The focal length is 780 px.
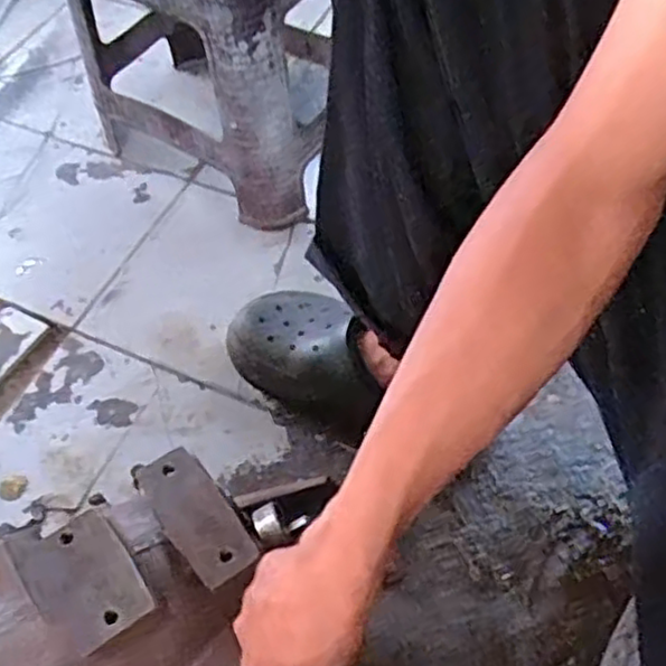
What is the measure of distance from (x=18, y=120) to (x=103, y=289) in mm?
344

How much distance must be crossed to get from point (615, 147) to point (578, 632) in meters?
0.455

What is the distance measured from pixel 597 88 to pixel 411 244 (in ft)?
0.793

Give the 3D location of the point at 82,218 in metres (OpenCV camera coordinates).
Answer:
(-0.307, -0.138, 0.955)

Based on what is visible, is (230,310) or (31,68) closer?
(230,310)

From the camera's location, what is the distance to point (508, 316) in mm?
384

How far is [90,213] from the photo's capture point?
0.957 meters

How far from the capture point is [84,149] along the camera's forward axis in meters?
1.032

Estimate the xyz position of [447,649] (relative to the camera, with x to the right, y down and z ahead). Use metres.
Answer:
(0.096, 0.267, 0.648)

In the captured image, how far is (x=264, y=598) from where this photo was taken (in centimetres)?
44.6

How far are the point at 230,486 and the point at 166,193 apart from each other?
1.361 feet

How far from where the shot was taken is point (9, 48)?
1.162m

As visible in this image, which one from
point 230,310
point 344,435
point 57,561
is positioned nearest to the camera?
point 57,561

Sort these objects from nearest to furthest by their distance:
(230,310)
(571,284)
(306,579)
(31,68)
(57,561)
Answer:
(571,284) → (306,579) → (57,561) → (230,310) → (31,68)

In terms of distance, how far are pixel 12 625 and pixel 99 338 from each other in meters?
0.432

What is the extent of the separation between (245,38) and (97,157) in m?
0.345

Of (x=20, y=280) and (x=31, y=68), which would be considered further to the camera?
(x=31, y=68)

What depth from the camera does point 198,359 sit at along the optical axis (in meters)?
0.835

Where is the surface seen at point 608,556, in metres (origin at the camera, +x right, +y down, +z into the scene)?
(0.241, 0.197, 0.680)

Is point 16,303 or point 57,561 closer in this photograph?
point 57,561

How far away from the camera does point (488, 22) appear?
0.442m

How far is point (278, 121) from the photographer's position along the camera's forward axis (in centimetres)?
85.2

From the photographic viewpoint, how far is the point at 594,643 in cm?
63.8
